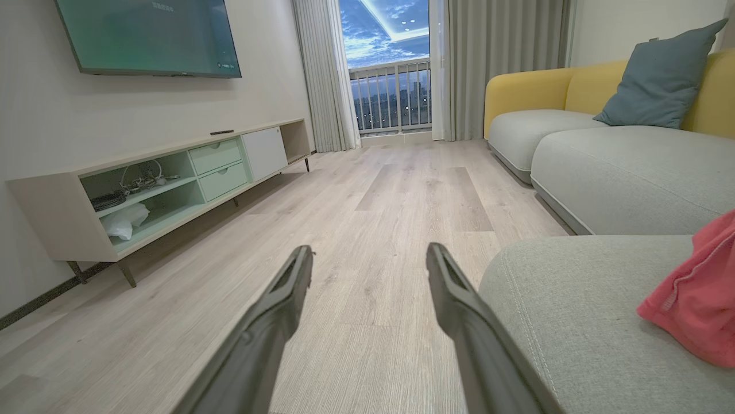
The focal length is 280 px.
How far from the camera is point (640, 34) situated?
192.5 centimetres

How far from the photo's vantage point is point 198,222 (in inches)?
70.89

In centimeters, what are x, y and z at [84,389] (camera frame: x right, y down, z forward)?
(-75.5, 48.7, 72.0)

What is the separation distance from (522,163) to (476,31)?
233.0cm

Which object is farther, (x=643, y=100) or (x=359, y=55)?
(x=359, y=55)

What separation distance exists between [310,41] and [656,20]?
3.136 meters

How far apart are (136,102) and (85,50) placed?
333 mm

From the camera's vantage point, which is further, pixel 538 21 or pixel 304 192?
pixel 538 21

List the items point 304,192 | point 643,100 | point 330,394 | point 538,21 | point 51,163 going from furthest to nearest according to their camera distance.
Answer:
point 538,21 → point 304,192 → point 643,100 → point 51,163 → point 330,394

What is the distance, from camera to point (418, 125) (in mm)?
3807

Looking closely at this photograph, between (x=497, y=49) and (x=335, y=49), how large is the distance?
6.127 ft

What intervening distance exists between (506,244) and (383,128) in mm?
2998

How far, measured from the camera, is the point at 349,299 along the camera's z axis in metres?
0.947

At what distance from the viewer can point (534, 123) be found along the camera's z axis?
5.704 feet

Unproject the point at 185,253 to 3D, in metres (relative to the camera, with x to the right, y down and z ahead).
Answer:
(-0.909, 0.232, 1.418)

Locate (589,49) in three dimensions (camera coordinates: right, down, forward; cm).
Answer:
(208.1, -147.2, 259.9)

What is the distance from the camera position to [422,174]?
88.35 inches

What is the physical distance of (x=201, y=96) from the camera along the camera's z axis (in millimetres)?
1913

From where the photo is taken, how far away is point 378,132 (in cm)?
390.0

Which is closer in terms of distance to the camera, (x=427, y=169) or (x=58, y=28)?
(x=58, y=28)

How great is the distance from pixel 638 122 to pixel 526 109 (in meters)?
1.305

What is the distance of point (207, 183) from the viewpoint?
1.512 meters

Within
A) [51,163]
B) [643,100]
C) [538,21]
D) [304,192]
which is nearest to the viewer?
[51,163]
